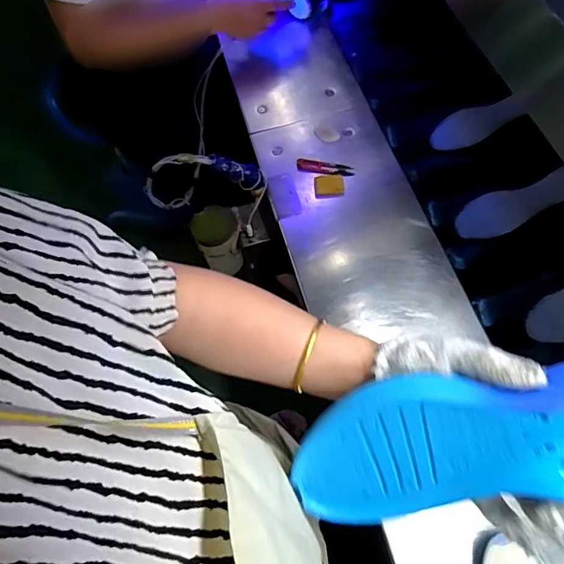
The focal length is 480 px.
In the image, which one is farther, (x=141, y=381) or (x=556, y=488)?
(x=556, y=488)

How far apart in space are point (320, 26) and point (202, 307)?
0.851m

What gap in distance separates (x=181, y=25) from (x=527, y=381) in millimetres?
867

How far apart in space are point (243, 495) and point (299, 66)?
905 mm

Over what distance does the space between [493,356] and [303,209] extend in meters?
0.538

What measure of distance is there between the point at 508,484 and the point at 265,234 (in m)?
0.599

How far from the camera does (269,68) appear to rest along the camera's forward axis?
0.981 m

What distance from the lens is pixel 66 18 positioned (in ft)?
2.835

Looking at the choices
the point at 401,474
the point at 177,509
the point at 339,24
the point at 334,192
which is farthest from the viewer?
the point at 339,24

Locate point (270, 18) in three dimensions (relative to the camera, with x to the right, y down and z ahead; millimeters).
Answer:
(-22, -522, 892)

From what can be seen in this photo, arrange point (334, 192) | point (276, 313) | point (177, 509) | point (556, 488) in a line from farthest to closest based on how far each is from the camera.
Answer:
point (334, 192) > point (276, 313) > point (556, 488) > point (177, 509)

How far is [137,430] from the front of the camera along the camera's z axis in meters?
0.251

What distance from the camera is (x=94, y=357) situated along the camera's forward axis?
24.7 cm

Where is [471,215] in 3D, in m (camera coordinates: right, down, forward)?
(0.339, -0.121, 0.818)

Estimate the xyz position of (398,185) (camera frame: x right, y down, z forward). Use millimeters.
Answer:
(207, -172, 810)

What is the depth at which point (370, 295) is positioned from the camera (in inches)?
29.28

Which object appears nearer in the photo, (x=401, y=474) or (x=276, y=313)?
(x=401, y=474)

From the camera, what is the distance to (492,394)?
31.1cm

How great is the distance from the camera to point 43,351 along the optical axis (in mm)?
229

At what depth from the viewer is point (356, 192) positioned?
81.7 centimetres

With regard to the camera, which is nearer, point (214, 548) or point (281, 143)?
point (214, 548)

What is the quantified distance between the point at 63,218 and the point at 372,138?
0.693 metres

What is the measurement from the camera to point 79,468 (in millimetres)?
225
